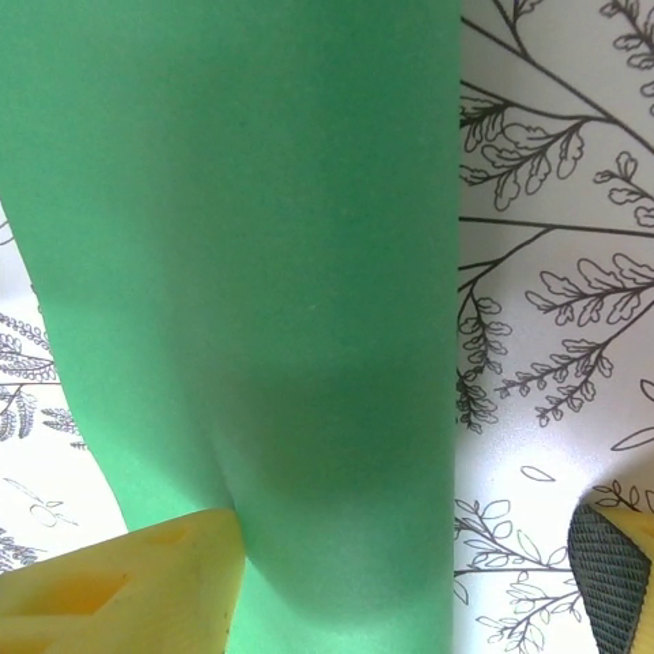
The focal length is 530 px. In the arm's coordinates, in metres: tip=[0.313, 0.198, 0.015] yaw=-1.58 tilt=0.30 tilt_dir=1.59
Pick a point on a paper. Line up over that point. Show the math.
Paper: pixel (651, 275)
Spot straight below the gripper: (415, 529)
Offset right in the image ~ 0.031 m
Offset up in the image ~ 0.047 m
Image right, in the arm's axes = (cos(yaw), sin(yaw)) = (cos(-1.58), sin(-1.58)) = (-0.009, -1.000)
Image up, in the arm's axes = (-sin(yaw), cos(yaw)) = (1.000, -0.009)
Move = offset right * image right + offset up * image up = 0.031 * (-0.009, -1.000) + 0.047 * (1.000, -0.009) = (0.047, -0.031) m
Target = tip + move = (0.313, 0.198) + (0.047, -0.031) = (0.360, 0.167) m
Distance to move = sqrt(0.047**2 + (-0.031)**2) = 0.056 m
Lined up already (within 0.02 m)? 0.056 >= 0.02, so no
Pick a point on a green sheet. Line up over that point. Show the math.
Green sheet: pixel (224, 176)
Spot straight below the gripper: (415, 529)
Offset right in the image ~ -0.022 m
Offset up in the image ~ 0.061 m
Image right, in the arm's axes = (cos(yaw), sin(yaw)) = (cos(-1.58), sin(-1.58)) = (-0.009, -1.000)
Image up, in the arm's axes = (-sin(yaw), cos(yaw)) = (1.000, -0.009)
Move = offset right * image right + offset up * image up = -0.022 * (-0.009, -1.000) + 0.061 * (1.000, -0.009) = (0.061, 0.021) m
Target = tip + move = (0.313, 0.198) + (0.061, 0.021) = (0.374, 0.219) m
Distance to move = sqrt(0.061**2 + 0.021**2) = 0.065 m
Lined up already (within 0.02 m)? 0.065 >= 0.02, so no
